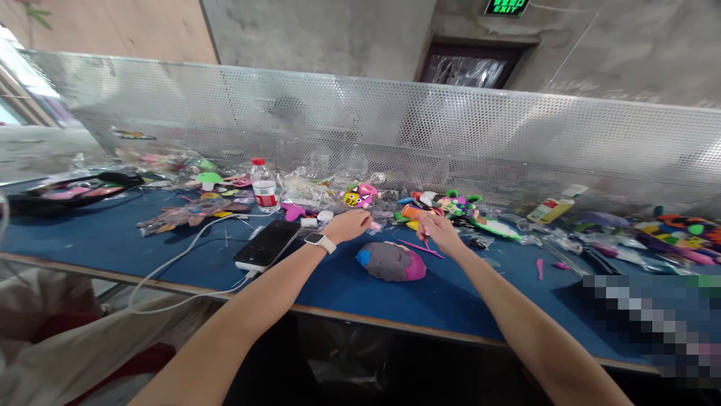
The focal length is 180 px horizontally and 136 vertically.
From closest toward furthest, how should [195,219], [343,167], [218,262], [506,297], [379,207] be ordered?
[506,297] < [218,262] < [195,219] < [379,207] < [343,167]

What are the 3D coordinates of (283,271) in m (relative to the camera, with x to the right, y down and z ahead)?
(-0.129, 0.165, 0.334)

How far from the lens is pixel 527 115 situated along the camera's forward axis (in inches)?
21.50

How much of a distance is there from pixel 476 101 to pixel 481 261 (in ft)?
2.00

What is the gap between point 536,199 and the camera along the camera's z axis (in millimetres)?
767

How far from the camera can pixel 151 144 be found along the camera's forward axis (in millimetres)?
763

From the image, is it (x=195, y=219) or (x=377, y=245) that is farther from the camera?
(x=195, y=219)

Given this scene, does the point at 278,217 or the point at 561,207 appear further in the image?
the point at 561,207

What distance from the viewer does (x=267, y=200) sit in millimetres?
556

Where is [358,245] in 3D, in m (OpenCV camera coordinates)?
(0.017, 0.147, 0.480)

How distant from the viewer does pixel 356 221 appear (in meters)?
0.44

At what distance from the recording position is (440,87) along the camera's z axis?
1.746ft

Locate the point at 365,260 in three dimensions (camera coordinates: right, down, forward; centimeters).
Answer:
(3.0, 16.7, 40.1)

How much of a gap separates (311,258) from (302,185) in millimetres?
363

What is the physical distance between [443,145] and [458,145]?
0.05m

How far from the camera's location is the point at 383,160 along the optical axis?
75.5 centimetres

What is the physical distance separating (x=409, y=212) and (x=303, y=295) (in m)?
0.41

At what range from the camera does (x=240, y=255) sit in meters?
0.38

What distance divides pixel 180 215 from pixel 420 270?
2.221 ft

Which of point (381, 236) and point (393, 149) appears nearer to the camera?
point (381, 236)

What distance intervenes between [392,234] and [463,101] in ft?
1.93

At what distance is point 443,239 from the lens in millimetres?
400

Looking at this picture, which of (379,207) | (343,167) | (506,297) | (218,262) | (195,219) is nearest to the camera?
(506,297)
